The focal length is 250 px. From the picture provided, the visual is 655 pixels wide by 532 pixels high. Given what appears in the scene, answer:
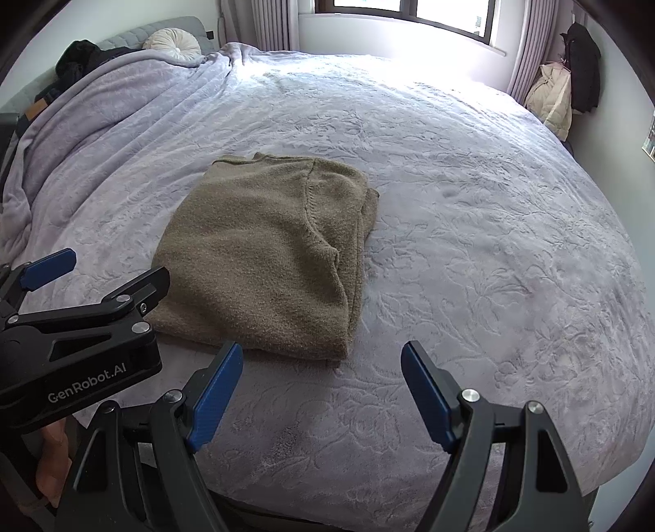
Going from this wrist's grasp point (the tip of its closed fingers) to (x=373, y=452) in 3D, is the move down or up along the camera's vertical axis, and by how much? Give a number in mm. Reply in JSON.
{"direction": "down", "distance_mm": 92}

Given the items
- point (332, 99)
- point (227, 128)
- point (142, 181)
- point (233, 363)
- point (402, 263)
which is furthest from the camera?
point (332, 99)

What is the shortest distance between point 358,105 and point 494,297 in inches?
20.50

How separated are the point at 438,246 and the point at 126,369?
0.939ft

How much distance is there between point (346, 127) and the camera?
41.9 cm

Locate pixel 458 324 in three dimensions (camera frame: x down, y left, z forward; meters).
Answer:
(0.042, -0.128, 0.208)

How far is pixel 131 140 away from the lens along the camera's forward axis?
44.1 cm

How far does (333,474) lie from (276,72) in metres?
1.167

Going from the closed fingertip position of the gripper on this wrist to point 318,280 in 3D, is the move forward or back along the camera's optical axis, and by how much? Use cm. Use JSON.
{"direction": "forward", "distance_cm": 5.6}

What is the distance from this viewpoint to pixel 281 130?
1.382 feet

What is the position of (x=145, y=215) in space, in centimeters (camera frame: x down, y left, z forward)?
(-9.4, 25.8, 29.6)

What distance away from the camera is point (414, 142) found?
1.294 feet

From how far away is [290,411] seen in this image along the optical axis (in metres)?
0.173

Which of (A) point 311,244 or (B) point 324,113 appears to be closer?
(A) point 311,244

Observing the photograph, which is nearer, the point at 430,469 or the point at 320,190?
the point at 430,469

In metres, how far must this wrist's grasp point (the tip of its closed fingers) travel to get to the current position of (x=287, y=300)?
0.061

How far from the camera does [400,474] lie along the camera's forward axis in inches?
5.47

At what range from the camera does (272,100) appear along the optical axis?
1.782ft

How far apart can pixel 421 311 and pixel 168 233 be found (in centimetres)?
26.1

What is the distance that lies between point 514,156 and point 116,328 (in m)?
0.662

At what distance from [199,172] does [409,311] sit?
37.0cm

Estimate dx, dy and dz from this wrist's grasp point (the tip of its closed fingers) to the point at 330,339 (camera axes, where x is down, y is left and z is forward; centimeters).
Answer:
(0.3, -0.5, 3.2)

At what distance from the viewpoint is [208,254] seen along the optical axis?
8.00 inches

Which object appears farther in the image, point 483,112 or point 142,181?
point 483,112

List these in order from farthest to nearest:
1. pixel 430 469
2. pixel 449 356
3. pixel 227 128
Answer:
pixel 227 128
pixel 449 356
pixel 430 469

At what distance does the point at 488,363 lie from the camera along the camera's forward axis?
187 mm

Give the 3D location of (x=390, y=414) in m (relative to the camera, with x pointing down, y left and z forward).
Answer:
(0.104, -0.053, 0.169)
